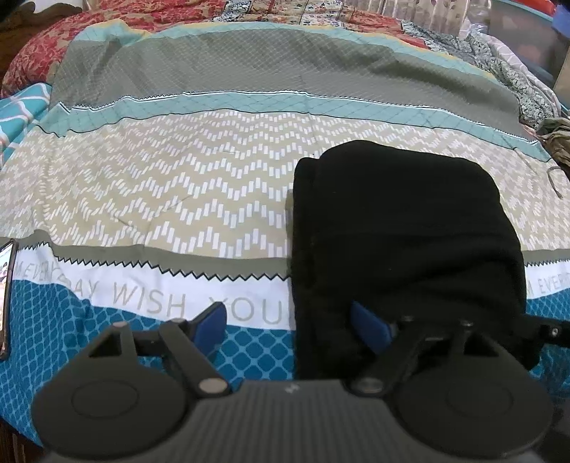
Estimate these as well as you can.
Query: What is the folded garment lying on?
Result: a patterned bedspread
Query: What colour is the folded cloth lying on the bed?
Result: The folded cloth is black.
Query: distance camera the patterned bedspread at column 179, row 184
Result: 0.246 meters
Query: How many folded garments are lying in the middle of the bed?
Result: There is one folded garment there.
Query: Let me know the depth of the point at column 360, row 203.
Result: 0.170 meters
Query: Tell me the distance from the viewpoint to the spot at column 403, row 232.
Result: 0.156 meters
